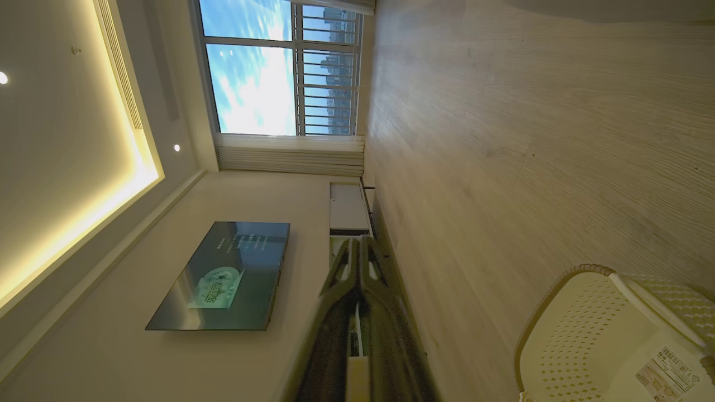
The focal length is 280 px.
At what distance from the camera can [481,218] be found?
92.9cm

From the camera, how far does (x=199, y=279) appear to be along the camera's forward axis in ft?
6.640

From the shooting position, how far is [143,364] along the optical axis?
1537 millimetres

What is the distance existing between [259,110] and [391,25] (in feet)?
7.967

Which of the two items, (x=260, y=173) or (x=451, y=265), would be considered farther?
(x=260, y=173)

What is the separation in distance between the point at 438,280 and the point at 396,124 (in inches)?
50.02

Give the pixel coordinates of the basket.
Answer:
(576, 335)

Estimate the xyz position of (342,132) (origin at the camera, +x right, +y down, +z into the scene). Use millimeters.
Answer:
(-207, -1019, 4156)

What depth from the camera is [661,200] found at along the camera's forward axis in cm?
40.8

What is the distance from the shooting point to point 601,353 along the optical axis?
0.475 metres

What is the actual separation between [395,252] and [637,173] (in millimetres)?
1773

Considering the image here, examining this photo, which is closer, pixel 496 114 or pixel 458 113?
pixel 496 114

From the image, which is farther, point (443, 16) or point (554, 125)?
point (443, 16)

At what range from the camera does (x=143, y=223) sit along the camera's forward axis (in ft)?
8.967

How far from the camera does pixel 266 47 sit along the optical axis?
372.3 cm

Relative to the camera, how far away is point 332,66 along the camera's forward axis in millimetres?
3809

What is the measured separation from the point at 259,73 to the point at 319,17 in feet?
3.618

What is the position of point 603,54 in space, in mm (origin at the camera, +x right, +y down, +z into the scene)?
(455, -271, 498)
